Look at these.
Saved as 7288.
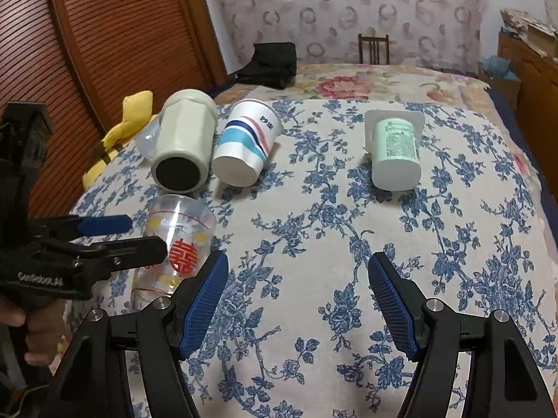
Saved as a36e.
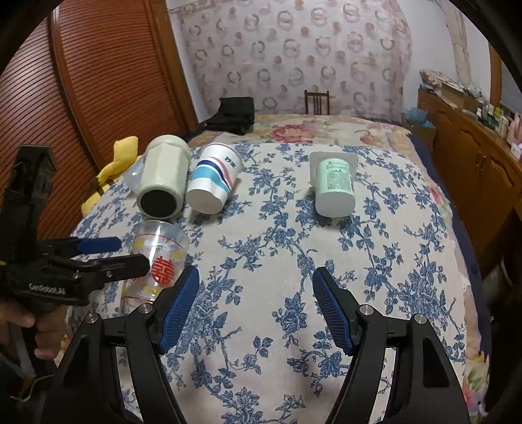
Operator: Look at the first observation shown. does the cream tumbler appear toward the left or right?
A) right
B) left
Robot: B) left
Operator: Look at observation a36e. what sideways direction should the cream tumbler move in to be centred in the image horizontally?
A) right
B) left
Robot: A) right
